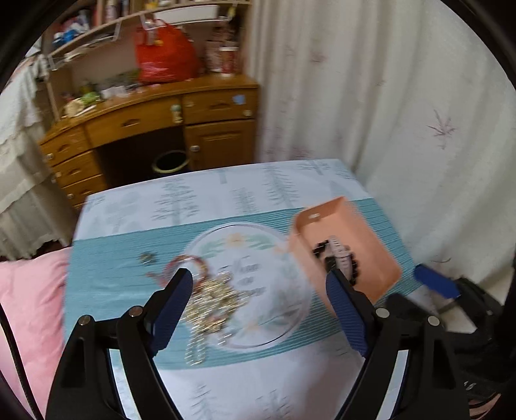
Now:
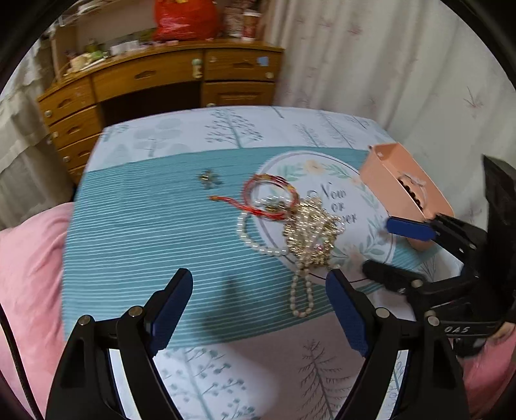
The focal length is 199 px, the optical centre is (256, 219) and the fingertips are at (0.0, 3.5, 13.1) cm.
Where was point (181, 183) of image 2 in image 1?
[130, 259]
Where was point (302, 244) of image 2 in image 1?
[197, 316]
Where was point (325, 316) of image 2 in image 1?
[213, 368]
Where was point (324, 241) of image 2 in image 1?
[221, 314]
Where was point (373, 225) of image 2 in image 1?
[283, 297]
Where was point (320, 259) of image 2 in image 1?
[212, 328]
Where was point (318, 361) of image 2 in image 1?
[205, 396]
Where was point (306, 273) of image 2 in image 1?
[202, 336]
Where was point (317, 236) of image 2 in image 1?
[213, 310]
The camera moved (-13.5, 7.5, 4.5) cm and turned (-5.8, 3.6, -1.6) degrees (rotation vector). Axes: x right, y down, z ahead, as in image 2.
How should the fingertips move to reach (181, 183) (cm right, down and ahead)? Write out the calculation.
Same point in image 1: (130, 259)
Lens distortion: too large to triangulate
Depth by eye ~ 21.9 cm
Right of the camera ~ -8.9 cm
Down from the camera ~ -4.2 cm
Offset = (right, down, depth) - fingertips = (-8.9, -4.2, 21.9) - (0.0, 3.5, 13.1) = (-8.9, -7.7, 8.8) cm
Would closing now pinch that exact spot? no
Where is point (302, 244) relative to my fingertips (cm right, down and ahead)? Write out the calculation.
Same point in image 1: (197, 316)
Lens distortion: too large to triangulate
Depth by eye ~ 18.5 cm
Right of the camera = (x - centre x) * depth / focal length = (302 - 256) * 18.5 / 199 = 4.3 cm
Down from the camera = (y - centre y) * depth / focal length = (244 - 219) * 18.5 / 199 = 2.3 cm
Offset = (right, down, depth) - fingertips = (4.3, 2.3, 18.5) - (0.0, 3.5, 13.1) = (4.3, -1.2, 5.4) cm
Would closing now pinch that exact spot? no
